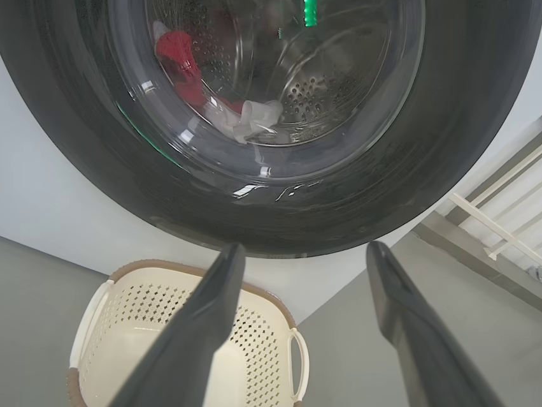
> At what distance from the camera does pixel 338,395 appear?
That's 59.9 centimeters.
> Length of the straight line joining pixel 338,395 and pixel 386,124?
Just about 55.0 centimeters.
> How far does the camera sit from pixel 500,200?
Estimated at 125.1 centimeters.
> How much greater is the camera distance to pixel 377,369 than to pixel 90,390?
Around 28.5 centimeters deeper.
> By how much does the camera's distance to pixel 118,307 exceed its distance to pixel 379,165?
Just about 14.8 centimeters.
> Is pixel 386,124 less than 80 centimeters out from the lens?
yes
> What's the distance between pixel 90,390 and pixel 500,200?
~153.1 centimeters
